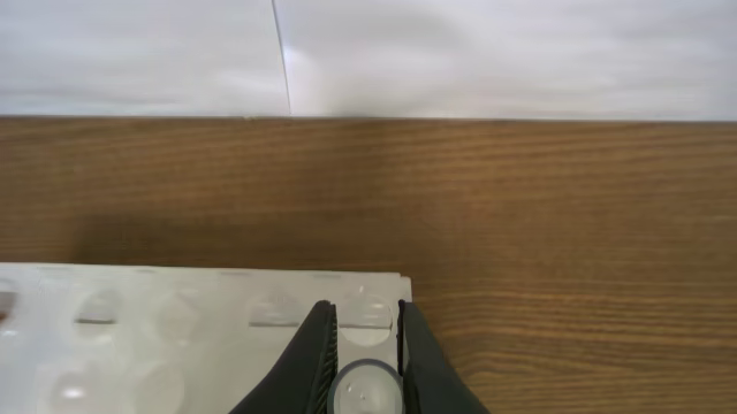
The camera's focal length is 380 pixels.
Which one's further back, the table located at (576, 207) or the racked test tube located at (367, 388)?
The table
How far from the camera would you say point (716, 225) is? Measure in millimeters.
258 millimeters
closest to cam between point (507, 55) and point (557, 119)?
Point (507, 55)
